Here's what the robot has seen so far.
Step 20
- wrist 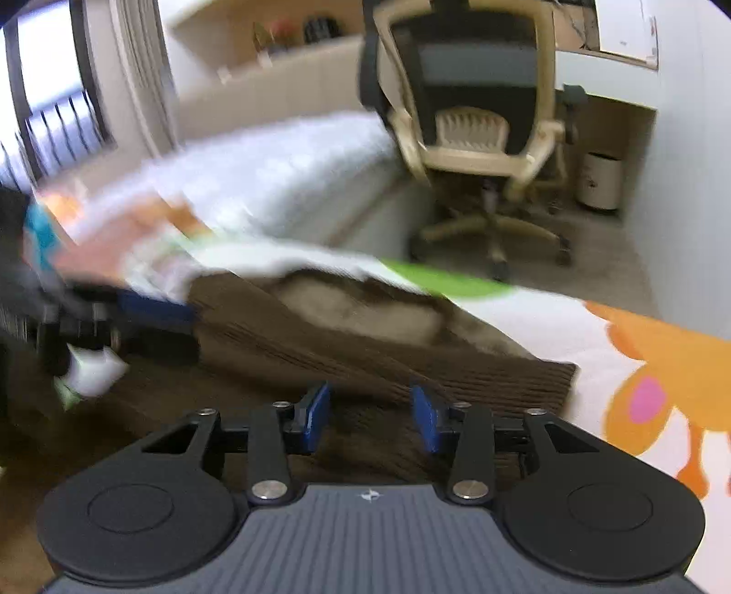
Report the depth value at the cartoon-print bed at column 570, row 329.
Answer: Roughly 20.1 centimetres
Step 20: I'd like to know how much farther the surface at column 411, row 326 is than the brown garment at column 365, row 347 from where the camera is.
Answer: Roughly 3.8 centimetres
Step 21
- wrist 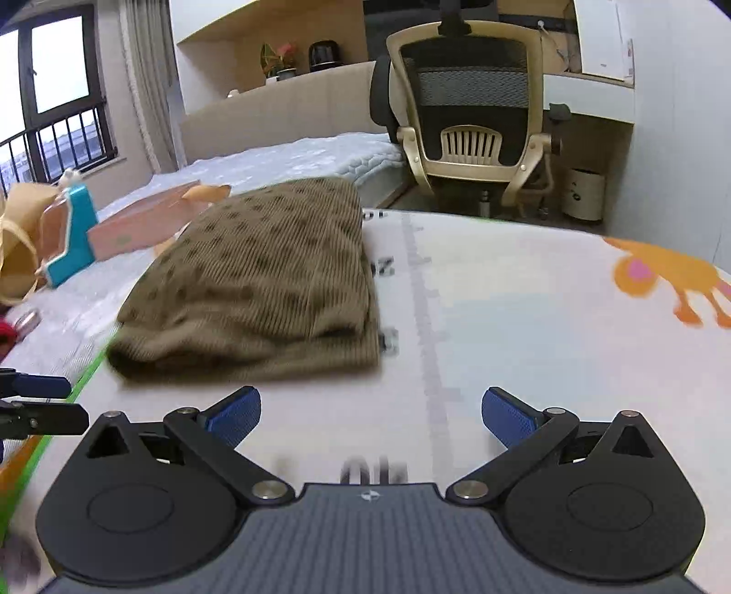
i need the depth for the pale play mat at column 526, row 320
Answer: Roughly 21.3 centimetres
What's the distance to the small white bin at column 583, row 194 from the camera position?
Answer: Roughly 141.6 centimetres
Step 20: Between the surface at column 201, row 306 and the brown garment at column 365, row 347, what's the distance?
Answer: Roughly 13.6 centimetres
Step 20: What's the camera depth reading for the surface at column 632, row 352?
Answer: Roughly 17.5 centimetres
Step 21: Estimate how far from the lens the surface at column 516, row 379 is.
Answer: Roughly 17.5 centimetres
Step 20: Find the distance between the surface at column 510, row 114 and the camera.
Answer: Roughly 72.1 centimetres
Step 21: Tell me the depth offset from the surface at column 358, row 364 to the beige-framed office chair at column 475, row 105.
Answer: Roughly 65.3 centimetres
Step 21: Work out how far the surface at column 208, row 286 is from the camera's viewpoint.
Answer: Roughly 22.4 centimetres
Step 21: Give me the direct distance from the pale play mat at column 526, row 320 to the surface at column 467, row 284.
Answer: Roughly 5.8 centimetres
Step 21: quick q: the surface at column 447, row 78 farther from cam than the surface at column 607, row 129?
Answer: Nope
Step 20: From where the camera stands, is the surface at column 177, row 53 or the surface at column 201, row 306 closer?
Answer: The surface at column 201, row 306
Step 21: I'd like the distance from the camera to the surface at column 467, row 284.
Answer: Roughly 25.5 centimetres
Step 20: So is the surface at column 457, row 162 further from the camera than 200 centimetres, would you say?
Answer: Nope
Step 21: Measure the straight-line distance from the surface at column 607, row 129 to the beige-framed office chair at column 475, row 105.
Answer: Roughly 98.5 centimetres
